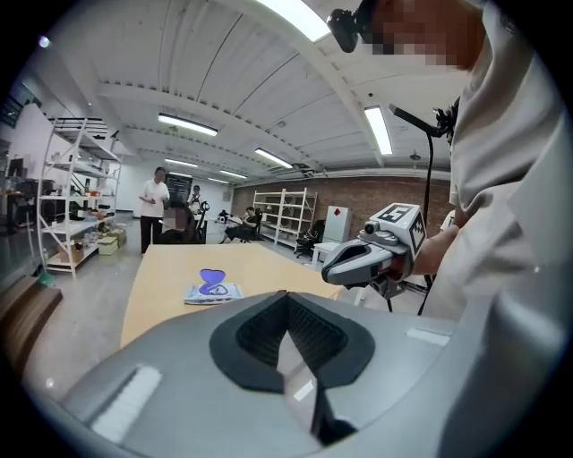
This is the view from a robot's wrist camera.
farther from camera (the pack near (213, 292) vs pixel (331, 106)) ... Pixel (331, 106).
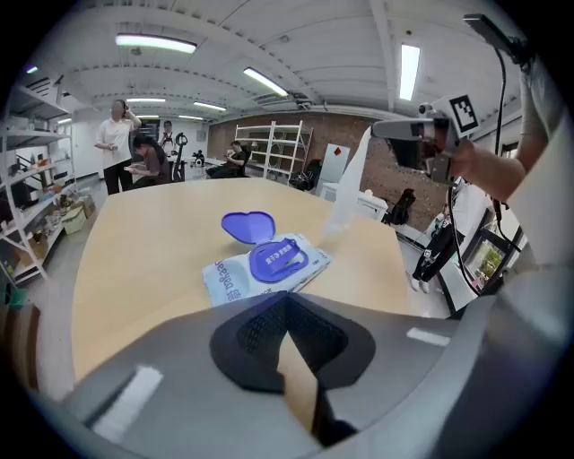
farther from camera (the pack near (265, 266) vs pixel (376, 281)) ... Pixel (376, 281).
